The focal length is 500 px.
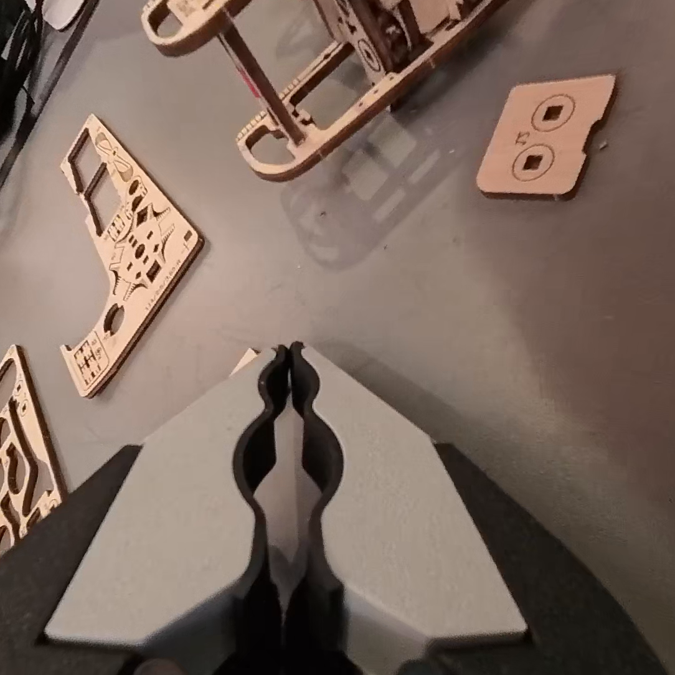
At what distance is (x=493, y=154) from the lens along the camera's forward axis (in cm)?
14.2

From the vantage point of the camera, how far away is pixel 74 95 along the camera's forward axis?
343 mm

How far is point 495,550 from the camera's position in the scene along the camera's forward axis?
0.07 m

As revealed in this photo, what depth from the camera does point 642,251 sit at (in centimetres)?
11.7

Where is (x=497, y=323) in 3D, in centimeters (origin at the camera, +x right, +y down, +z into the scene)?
(3.9, -0.2, 12.9)

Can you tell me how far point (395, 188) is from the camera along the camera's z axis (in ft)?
0.53

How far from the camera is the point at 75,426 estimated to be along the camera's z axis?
0.733 feet

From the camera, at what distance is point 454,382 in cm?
12.9

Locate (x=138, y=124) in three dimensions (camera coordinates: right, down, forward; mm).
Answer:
(-107, -110, 276)

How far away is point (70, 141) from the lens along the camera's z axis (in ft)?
1.07

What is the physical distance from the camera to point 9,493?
23.2cm

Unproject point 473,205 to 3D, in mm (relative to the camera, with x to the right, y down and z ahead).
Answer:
(36, -33, 144)
